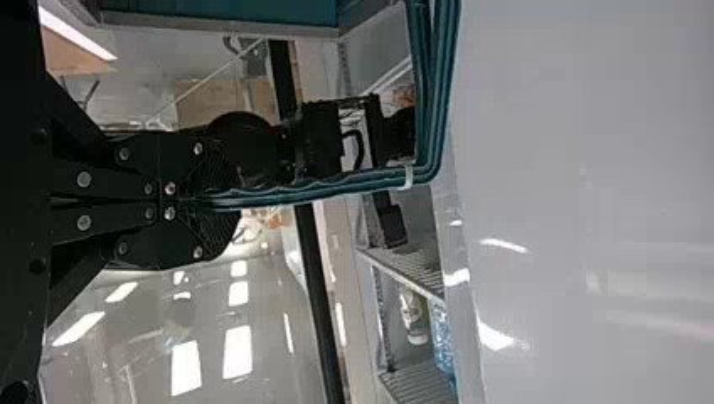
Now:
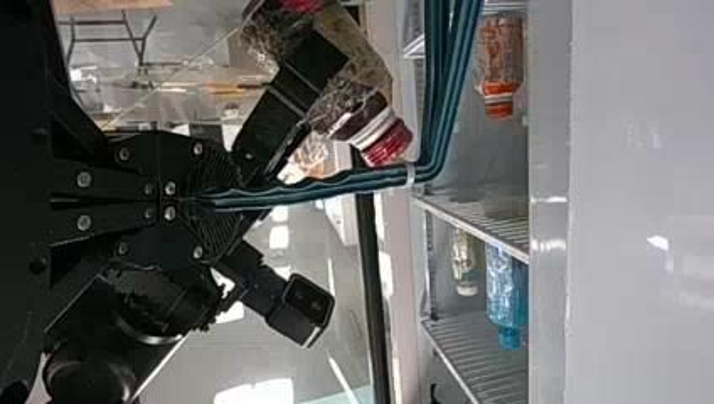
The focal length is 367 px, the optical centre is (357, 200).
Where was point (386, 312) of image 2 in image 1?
[342, 367]
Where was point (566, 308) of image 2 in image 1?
[480, 364]
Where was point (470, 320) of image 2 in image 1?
[422, 370]
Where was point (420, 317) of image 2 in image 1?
[376, 371]
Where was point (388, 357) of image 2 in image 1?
out of view
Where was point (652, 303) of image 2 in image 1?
[557, 352]
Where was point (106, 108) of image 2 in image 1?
hidden
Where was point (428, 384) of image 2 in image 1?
out of view
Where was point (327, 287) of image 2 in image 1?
[279, 344]
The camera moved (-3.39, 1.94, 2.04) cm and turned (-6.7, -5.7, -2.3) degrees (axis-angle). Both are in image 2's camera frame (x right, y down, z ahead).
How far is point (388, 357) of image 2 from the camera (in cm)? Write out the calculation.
In image 1: out of view, so can't triangulate
Depth by eye ≈ 84.6 cm
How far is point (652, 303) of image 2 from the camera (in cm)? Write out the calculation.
In image 1: (557, 352)
Lens distortion: small
Without the rotation = (557, 352) rotated by (6.7, 5.7, 2.3) degrees = (591, 320)
Shift in x = 591 - 652 = -61 px
Pixels from centre = 591 - 357 = 234 px
Depth = (focal length * move right - pixels from centre * move ahead) / shift = (367 * (-3.39) - 234 * 2.04) / (-61) = (-1244.13 - 477.36) / (-61) = -1721.49 / (-61) = 28.2 cm
